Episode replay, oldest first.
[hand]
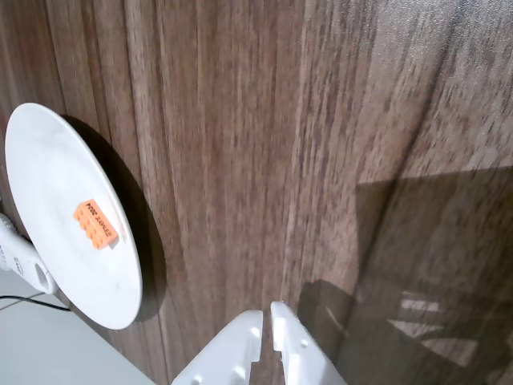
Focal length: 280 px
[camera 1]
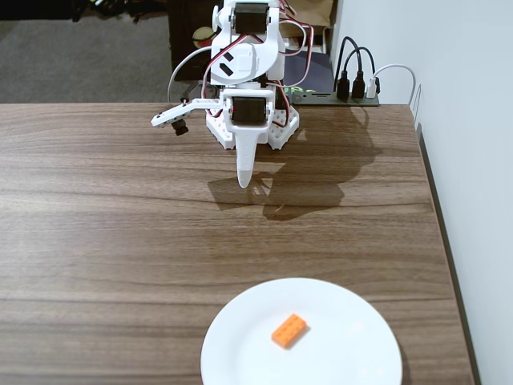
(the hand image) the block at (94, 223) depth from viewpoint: 9 in
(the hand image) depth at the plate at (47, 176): 11 in
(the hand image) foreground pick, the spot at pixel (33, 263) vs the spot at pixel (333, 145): the spot at pixel (333, 145)
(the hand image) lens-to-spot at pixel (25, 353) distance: 15 in
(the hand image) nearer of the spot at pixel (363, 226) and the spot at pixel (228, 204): the spot at pixel (363, 226)
